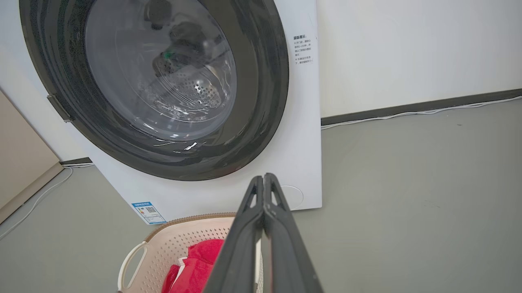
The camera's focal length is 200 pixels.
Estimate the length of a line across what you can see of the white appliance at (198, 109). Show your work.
Actual span ≈ 58.3 cm
Endpoints: (59, 112), (319, 107)
Span in pixels = √((319 - 59)² + (112 - 107)²) = 260 px
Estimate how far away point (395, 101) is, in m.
1.081
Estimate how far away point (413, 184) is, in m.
0.688
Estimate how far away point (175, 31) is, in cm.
40.0
